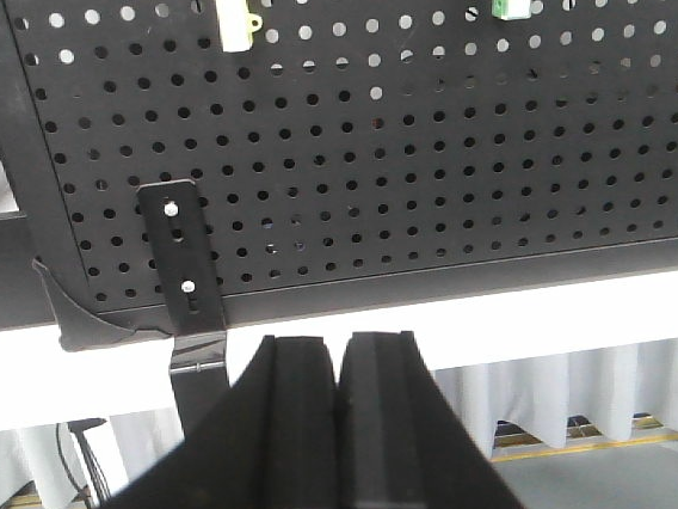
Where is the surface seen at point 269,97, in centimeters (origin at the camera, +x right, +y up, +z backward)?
(-3.5, 8.0, -29.6)

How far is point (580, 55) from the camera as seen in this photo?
0.298 meters

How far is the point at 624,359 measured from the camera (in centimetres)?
127.1

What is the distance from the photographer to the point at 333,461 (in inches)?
3.08

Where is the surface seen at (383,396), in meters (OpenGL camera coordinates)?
(0.007, -0.021, -0.090)

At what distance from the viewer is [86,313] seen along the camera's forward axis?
1.119 feet

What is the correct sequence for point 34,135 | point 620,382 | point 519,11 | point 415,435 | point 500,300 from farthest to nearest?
point 620,382, point 500,300, point 34,135, point 519,11, point 415,435

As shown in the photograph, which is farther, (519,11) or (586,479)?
(586,479)

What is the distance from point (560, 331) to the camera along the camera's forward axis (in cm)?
35.1

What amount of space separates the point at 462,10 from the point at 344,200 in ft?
0.373

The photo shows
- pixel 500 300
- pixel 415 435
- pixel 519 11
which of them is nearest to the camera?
pixel 415 435

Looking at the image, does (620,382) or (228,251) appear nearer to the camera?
(228,251)

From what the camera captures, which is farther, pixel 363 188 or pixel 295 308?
pixel 295 308

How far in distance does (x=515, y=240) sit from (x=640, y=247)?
0.079m

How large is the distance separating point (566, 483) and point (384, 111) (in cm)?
122.4

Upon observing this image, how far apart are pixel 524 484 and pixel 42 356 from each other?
119.0 cm

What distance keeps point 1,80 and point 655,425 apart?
59.23 inches

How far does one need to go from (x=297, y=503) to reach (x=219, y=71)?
25.3cm

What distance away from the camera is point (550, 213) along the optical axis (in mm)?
343

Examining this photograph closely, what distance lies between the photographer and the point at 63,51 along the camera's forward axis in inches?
10.89

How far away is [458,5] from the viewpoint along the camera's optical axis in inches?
11.14

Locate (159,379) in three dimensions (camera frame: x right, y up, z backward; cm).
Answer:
(-10.1, -7.0, -33.7)

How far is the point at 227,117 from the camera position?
298 mm
